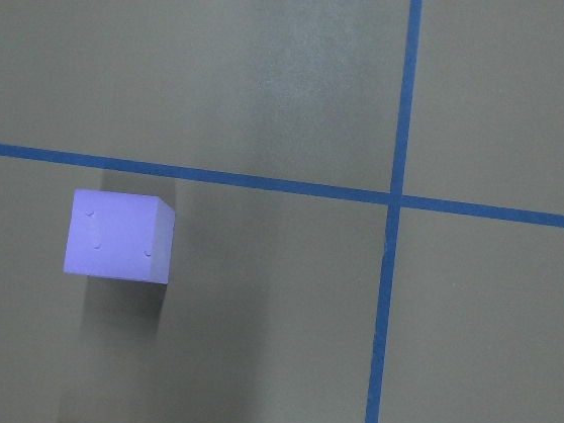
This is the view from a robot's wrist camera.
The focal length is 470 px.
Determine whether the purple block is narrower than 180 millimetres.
yes

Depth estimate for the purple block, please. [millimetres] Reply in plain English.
Along the camera's viewing axis, the purple block is 329 millimetres out.

